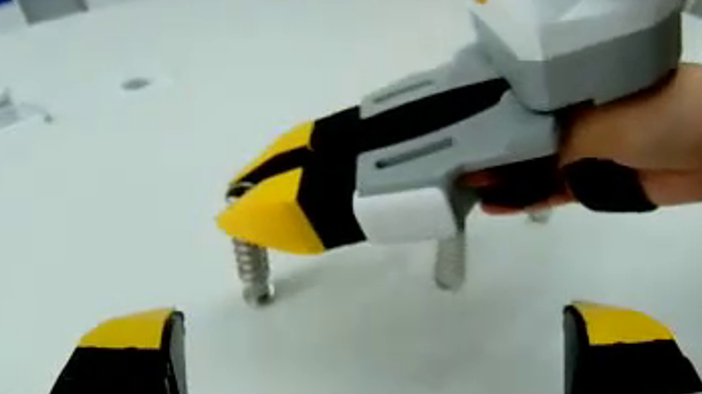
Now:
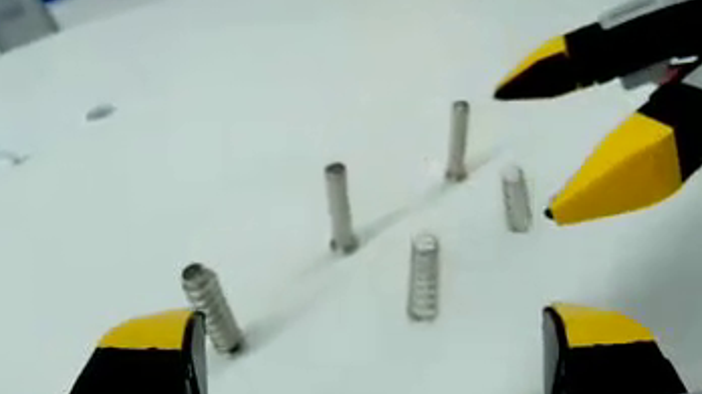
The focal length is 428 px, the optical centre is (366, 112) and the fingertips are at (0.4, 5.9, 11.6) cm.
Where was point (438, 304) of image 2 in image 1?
[463, 275]
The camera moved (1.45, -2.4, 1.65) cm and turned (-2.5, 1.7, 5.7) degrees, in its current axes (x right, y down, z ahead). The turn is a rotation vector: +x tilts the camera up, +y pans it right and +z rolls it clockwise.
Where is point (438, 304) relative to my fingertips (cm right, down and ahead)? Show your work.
Match in image 1: (463, 275)
Lens distortion: too large to triangulate
Depth by eye ~ 20.2 cm
Right of the camera ~ 3.7 cm
Down from the camera ~ 9.9 cm
From the fingertips = (right, down, depth) - fingertips = (3.7, 9.9, 20.2) - (0.4, 5.9, 11.6) = (3.3, 4.0, 8.6) cm
Between the fingers? no
